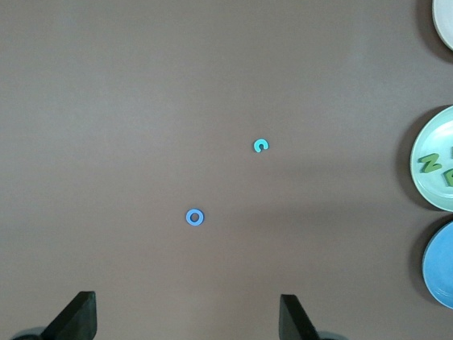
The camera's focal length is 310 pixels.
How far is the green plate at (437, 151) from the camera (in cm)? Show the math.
Physical size ≈ 16.4 cm
Edge pixels: (436, 115), (436, 206)
Apparent size = 206 - 115 = 91 px
Distance from the camera = focal length · physical size / apparent size = 310 · 16.4 / 91 = 55.9 cm
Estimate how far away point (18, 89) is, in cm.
57.1
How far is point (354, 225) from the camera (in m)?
0.602
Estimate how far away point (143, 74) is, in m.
0.563
